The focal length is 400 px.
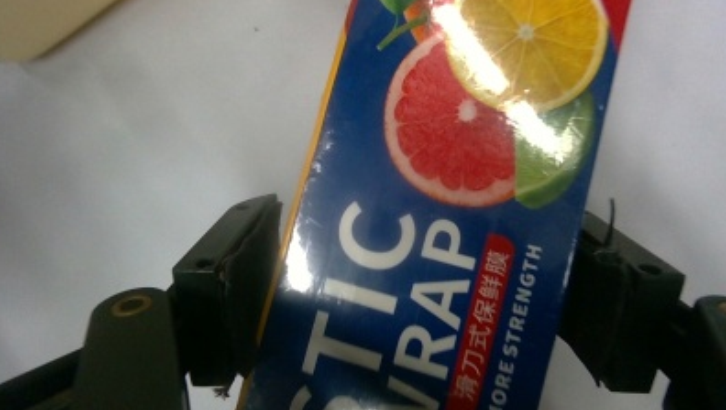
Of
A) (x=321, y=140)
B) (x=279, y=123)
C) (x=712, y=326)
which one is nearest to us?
(x=712, y=326)

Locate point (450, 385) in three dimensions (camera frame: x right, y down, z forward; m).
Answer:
(0.015, 0.032, 0.071)

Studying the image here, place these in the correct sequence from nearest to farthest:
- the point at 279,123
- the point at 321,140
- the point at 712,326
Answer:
the point at 712,326, the point at 321,140, the point at 279,123

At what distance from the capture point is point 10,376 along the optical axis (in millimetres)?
136

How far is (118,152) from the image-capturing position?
5.48 inches

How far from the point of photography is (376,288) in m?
0.073

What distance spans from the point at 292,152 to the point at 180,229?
46mm

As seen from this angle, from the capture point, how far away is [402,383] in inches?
2.81

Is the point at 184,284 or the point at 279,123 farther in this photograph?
the point at 279,123

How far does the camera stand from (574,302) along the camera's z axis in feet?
0.252

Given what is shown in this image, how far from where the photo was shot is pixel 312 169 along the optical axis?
0.253ft

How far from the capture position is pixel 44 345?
0.136 m

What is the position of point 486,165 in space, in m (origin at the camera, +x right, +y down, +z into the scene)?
(0.023, -0.007, 0.073)

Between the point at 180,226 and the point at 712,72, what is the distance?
0.176 metres

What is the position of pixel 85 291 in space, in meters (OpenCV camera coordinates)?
(-0.095, 0.030, 0.136)

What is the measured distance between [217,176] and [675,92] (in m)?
0.149

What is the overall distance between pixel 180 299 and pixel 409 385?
0.138 ft

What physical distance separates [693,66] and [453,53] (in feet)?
0.322

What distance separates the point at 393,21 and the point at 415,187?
3.3cm

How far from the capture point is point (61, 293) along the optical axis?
0.449ft

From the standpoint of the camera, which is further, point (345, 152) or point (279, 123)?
point (279, 123)

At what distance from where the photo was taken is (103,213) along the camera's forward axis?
0.138 metres

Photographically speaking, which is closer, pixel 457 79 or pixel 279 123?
pixel 457 79
